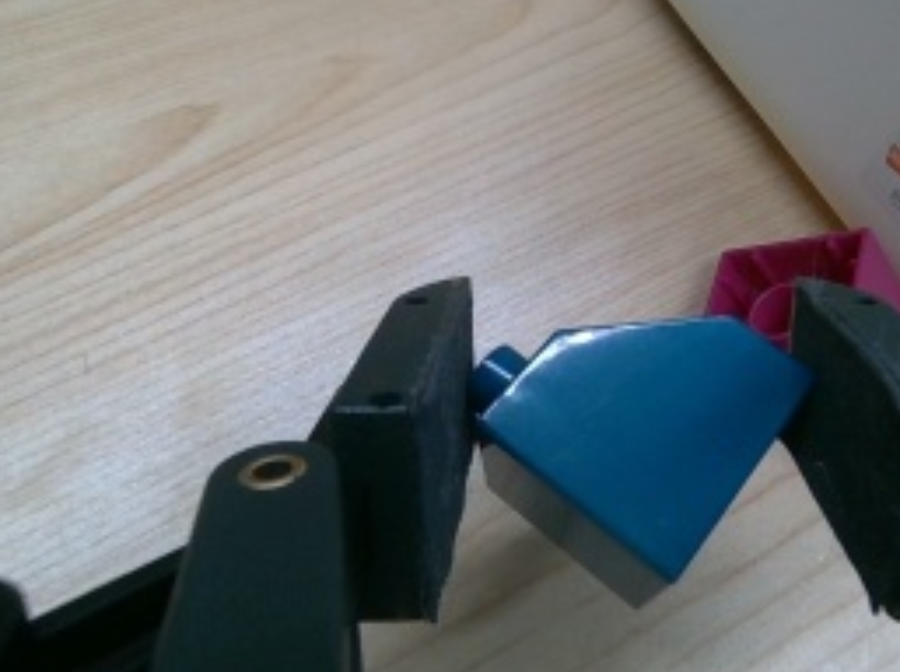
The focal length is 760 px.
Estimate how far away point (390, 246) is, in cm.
15.9
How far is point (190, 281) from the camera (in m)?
0.149
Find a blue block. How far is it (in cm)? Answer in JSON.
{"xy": [632, 425], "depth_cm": 8.8}
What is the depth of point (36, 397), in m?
0.135
